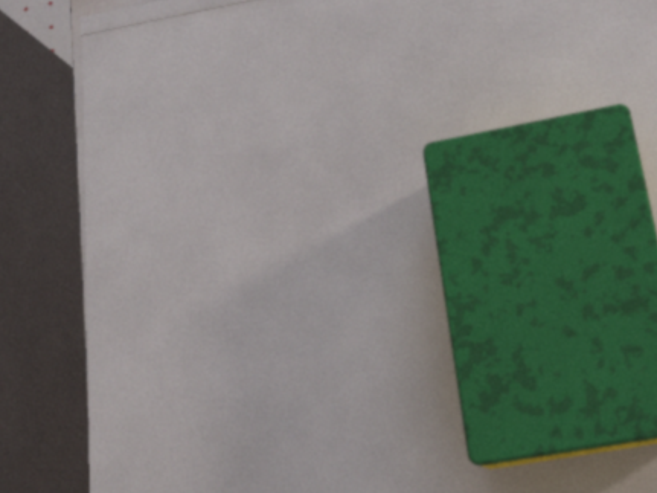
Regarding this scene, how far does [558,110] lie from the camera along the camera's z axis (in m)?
0.321

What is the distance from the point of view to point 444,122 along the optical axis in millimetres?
331

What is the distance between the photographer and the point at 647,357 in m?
0.263

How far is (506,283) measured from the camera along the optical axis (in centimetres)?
27.9

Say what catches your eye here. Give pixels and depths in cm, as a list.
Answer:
- sponge [555, 290]: 27.5 cm

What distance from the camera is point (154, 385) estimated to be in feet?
1.106

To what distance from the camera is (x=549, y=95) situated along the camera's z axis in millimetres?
323
